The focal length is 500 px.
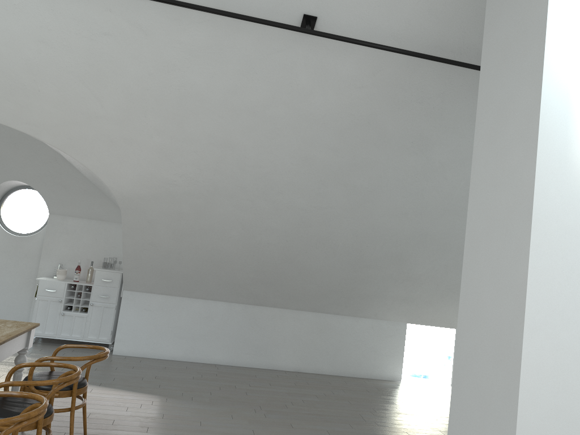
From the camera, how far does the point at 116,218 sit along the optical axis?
312 inches

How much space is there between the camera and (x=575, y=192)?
2.92 meters

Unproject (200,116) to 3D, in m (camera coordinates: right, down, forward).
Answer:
(-0.88, -0.84, 4.93)

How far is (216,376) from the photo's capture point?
21.8 feet

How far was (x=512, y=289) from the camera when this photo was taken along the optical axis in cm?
293

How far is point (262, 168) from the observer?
17.9 feet

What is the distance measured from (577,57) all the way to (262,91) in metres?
2.62

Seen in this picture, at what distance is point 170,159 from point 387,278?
349cm

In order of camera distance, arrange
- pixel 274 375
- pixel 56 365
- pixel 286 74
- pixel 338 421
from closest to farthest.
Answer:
1. pixel 56 365
2. pixel 286 74
3. pixel 338 421
4. pixel 274 375

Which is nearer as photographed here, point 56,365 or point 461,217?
point 56,365

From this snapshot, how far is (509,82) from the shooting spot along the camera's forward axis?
3.28 metres

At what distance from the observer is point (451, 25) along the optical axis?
424cm

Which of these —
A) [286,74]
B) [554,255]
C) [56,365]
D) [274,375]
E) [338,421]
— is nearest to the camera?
[554,255]

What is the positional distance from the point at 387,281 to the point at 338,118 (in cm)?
305

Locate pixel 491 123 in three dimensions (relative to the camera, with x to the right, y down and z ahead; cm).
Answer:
(137, -54, 342)

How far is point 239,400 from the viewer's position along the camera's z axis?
569cm

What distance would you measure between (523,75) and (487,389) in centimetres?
195

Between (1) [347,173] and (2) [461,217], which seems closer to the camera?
(1) [347,173]

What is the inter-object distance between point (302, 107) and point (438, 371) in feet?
59.5

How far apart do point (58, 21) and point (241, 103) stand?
5.54 feet

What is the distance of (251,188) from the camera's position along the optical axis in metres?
5.69

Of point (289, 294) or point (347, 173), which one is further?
point (289, 294)

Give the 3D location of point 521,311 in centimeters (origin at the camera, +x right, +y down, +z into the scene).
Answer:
(130, 61, 282)
